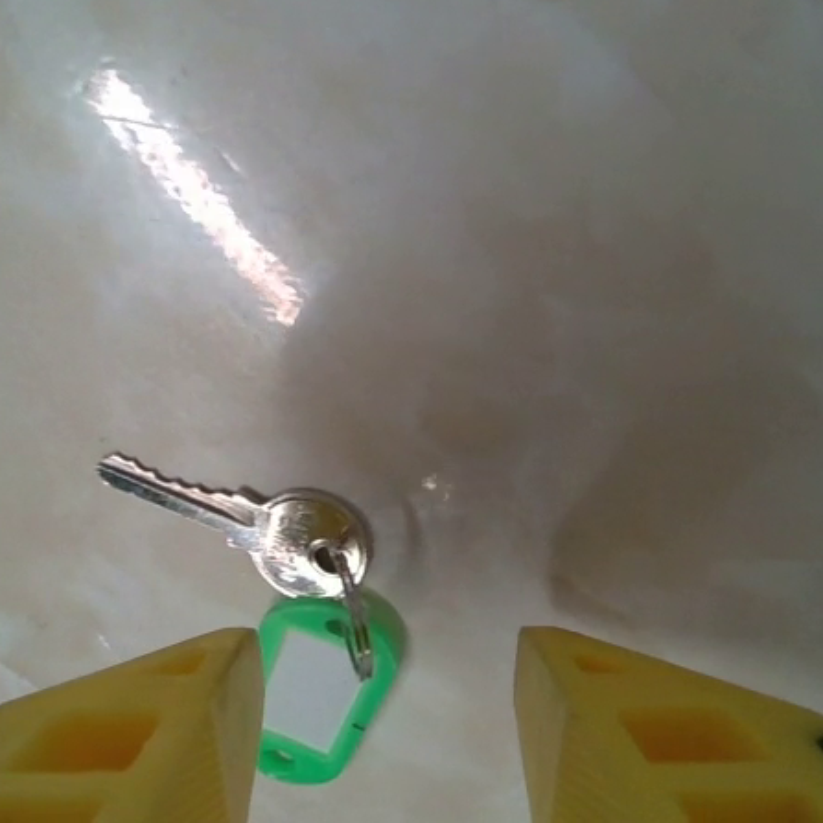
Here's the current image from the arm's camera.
How far sideways must you move the gripper to be aligned with the silver key seen at (278,533)? Maybe 0.016m to the left.
How far forward, along the gripper's axis, is the silver key seen at (278,533) from the tips of the jaws? Approximately 0.018m.
how much up/down does the arm need to go, in the gripper's own frame, to face the silver key seen at (278,533) straight on Shift 0.007m up to line up.
